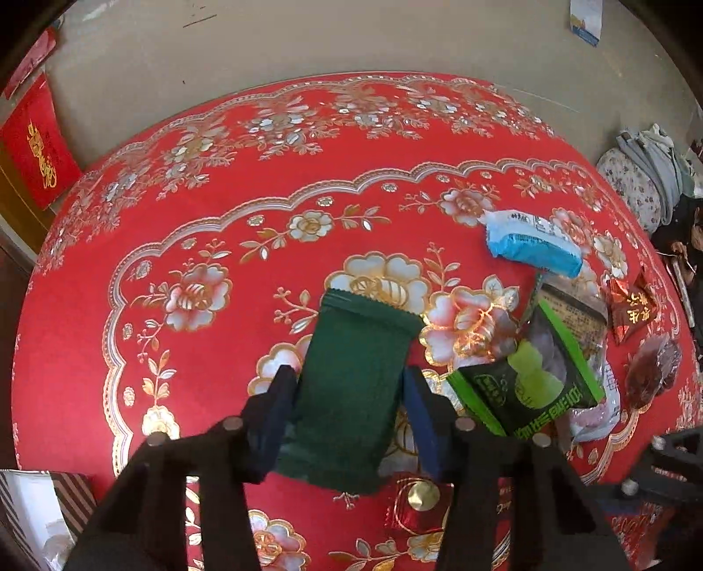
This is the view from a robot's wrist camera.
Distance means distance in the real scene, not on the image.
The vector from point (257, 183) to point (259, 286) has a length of 9.8 centimeters.
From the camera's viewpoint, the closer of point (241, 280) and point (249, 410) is point (249, 410).
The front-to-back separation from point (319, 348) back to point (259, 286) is 2.5 centimeters.
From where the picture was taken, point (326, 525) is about 9.4 centimeters away.
